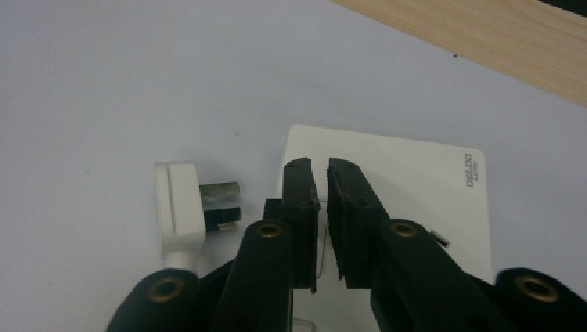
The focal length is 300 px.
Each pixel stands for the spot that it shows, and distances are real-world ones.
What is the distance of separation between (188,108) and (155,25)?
70 mm

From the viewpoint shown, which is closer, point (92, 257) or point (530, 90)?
point (92, 257)

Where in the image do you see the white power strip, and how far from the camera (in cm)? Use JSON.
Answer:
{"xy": [416, 187], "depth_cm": 12.1}

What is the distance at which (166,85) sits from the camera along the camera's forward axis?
0.173m

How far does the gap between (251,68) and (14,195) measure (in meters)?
0.139

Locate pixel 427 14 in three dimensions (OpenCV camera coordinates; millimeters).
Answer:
(95, -107, 212)

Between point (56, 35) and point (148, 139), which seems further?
point (56, 35)

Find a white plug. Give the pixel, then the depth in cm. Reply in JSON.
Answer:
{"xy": [182, 208], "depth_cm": 11.3}

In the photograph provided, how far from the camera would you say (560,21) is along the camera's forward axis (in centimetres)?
20.7

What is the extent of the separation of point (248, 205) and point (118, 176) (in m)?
0.070

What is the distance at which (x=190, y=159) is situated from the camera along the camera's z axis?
155mm

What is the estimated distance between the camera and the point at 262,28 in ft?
0.613

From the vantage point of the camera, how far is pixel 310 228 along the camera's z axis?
75mm

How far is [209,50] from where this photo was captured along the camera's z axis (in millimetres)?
182

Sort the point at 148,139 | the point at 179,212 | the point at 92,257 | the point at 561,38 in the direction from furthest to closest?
1. the point at 561,38
2. the point at 148,139
3. the point at 92,257
4. the point at 179,212

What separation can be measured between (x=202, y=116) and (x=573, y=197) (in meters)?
0.188

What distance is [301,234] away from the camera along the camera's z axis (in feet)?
0.246

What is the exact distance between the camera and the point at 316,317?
0.104 metres

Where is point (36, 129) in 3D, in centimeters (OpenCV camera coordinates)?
(-14.2, -2.0, 16.6)
